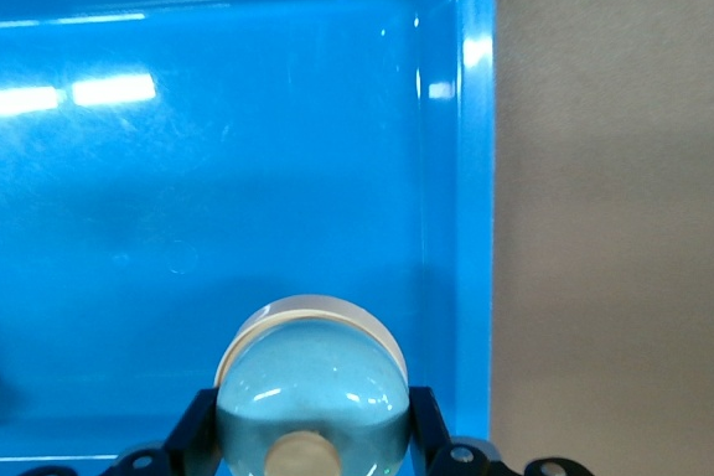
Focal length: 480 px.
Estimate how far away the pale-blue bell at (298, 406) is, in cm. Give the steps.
Real span ≈ 5.5 cm
Opposite edges: (216, 410), (409, 402)
Span in the image = sqrt((409 - 216)^2 + (410 - 402)^2) = 193 px
Distance = focal length * real span / span in the image = 480 * 5.5 / 193 = 13.7 cm
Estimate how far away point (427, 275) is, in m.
0.219
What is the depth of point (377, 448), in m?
0.129
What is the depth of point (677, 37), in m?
0.200
